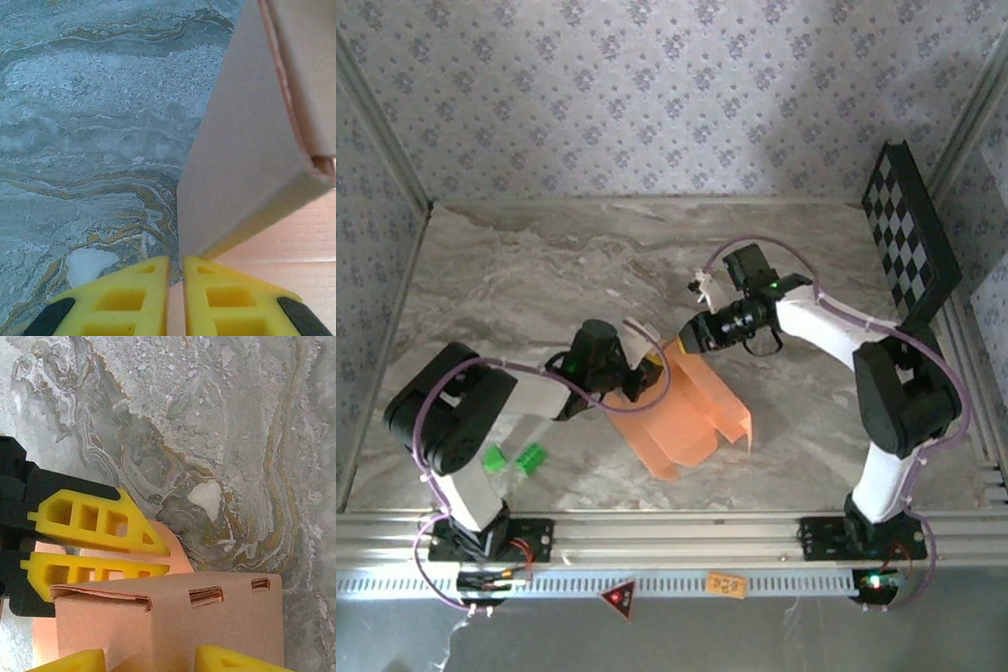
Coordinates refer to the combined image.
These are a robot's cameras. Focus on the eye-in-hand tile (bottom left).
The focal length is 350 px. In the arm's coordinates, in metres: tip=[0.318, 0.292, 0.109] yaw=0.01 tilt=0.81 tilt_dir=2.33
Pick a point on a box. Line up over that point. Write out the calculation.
Box: at (220, 620)
Spot straight below the gripper: (151, 664)
Error right in the image ~ 0.008 m
Error up in the image ~ 0.009 m
Image right, in the arm's axes = (cos(yaw), sin(yaw)) = (cos(0.01), sin(0.01)) = (1.000, 0.010)
Image up, in the arm's axes = (-sin(yaw), cos(yaw)) = (-0.010, 1.000)
Move = error right * image right + error up * image up = 0.008 * (1.000, 0.010) + 0.009 * (-0.010, 1.000) = (0.008, 0.009) m
Target = tip + move = (0.318, 0.292) + (0.008, 0.009) = (0.326, 0.301) m
Length of the move = sqrt(0.008**2 + 0.009**2) = 0.012 m
Lined up before moving (within 0.02 m)? 0.012 < 0.02, so yes
